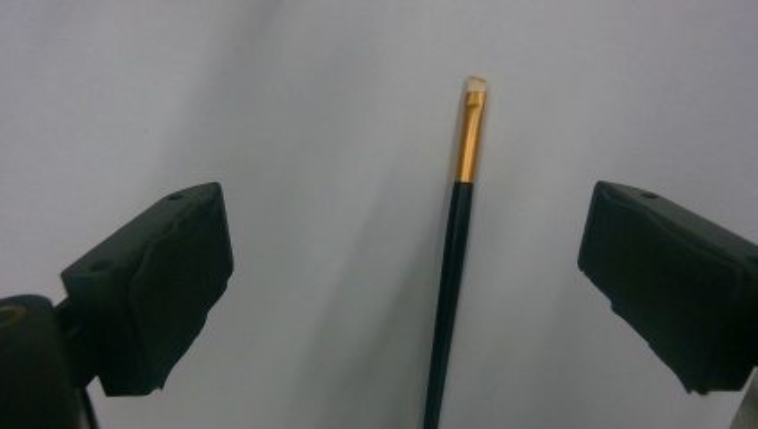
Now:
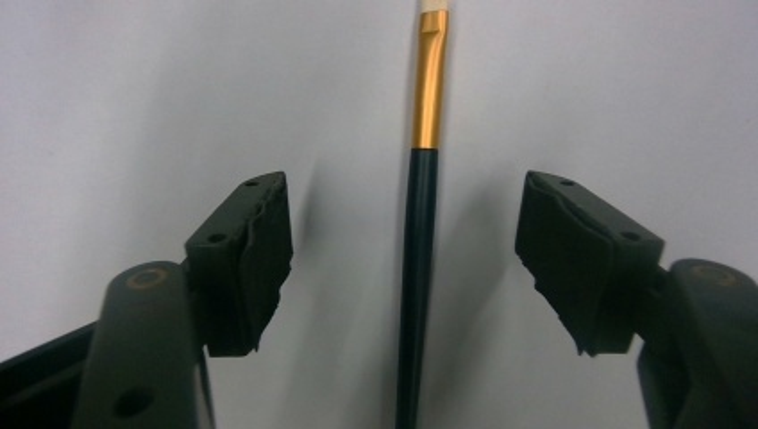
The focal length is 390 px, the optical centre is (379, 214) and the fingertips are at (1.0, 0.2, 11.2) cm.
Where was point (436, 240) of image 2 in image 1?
[468, 253]
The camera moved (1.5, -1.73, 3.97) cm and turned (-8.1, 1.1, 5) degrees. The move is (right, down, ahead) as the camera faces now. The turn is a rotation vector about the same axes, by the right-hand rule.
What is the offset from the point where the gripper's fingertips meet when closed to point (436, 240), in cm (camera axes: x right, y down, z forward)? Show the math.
In image 1: (468, 253)
Lens distortion: small
With the camera's turn undone = (468, 253) rotated by (8.1, -1.1, -5) degrees = (461, 190)
Shift in y = 190 - 240 = -50 px
Pixels from centre = 190 - 214 = -24 px
Depth = (focal length · move down - pixels from centre · move ahead) / shift = (390 · (-1.73) - (-24) · 3.97) / (-50) = (-674.7 - (-95.28)) / (-50) = -579.42 / (-50) = 11.6 cm
Right of the camera = (x - centre x) · depth / focal length = (436 - 379) · 11.6 / 390 = 1.7 cm
Down from the camera = (y - centre y) · depth / focal length = (240 - 214) · 11.6 / 390 = 0.8 cm
Offset = (right, down, depth) - fingertips = (1.7, 0.8, 11.6) - (1.0, 0.2, 11.2) = (0.7, 0.6, 0.4) cm
Between the fingers? yes
